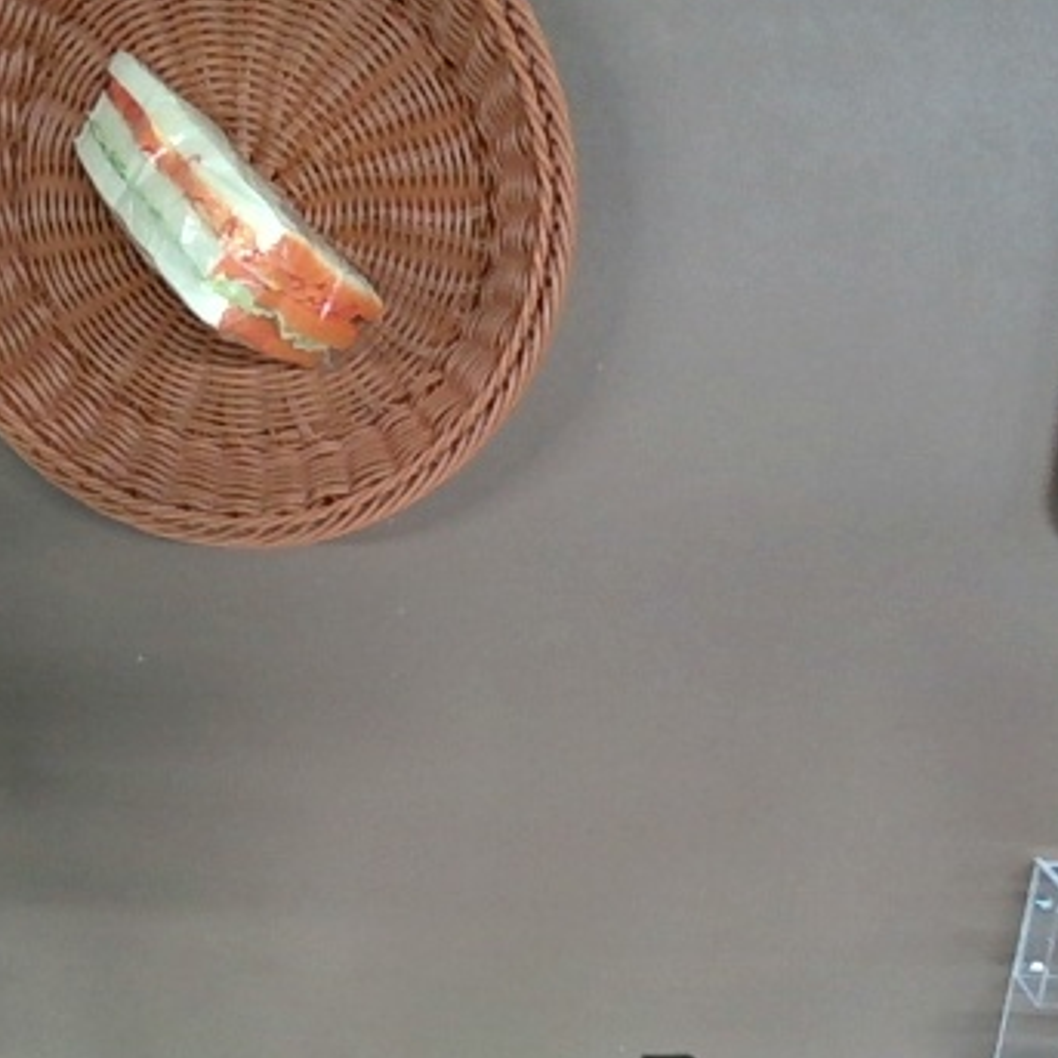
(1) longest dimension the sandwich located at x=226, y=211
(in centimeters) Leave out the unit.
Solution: 15.1
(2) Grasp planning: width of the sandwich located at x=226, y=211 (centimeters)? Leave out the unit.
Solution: 5.5
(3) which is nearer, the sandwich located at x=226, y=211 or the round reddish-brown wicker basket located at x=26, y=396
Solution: sandwich
